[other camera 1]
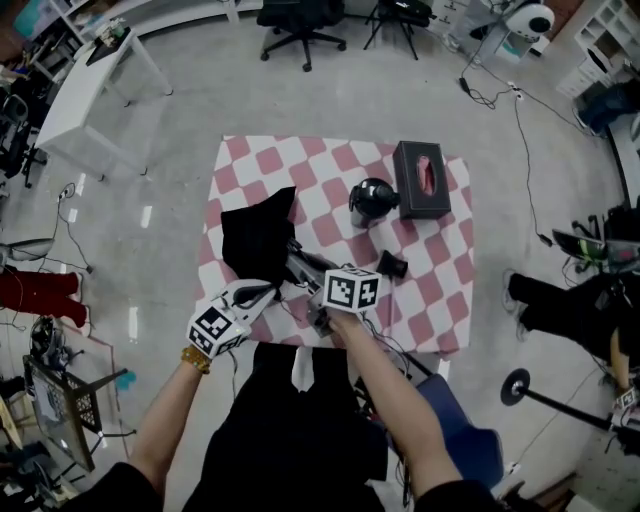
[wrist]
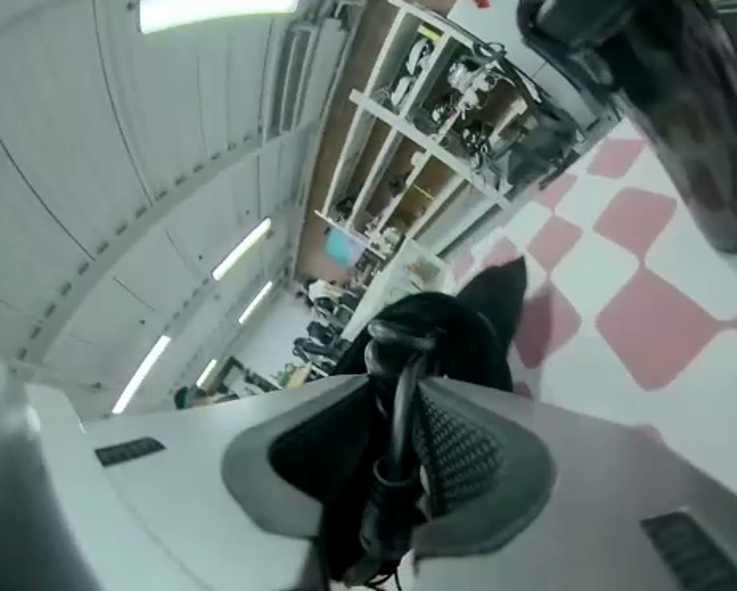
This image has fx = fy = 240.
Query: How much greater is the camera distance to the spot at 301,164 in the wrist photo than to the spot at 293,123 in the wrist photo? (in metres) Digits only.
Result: 1.40
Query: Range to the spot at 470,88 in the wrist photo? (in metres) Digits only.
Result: 1.39
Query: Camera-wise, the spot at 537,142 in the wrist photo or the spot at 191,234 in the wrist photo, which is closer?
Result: spot at 537,142 in the wrist photo
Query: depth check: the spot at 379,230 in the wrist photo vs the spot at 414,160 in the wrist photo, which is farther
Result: spot at 379,230 in the wrist photo
